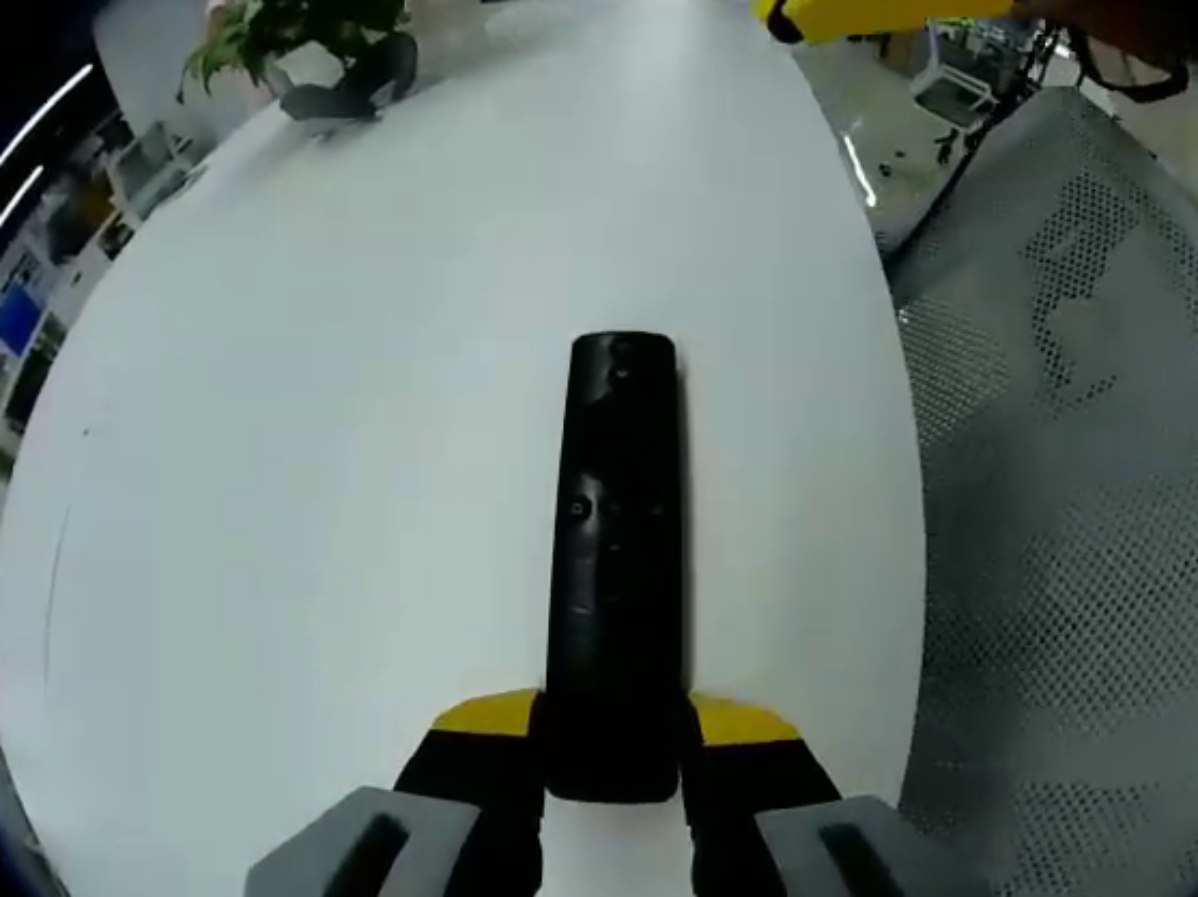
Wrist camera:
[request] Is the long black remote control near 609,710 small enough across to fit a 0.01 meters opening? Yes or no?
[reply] no
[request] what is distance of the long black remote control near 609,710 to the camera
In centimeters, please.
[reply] 10.2 centimeters from the camera.
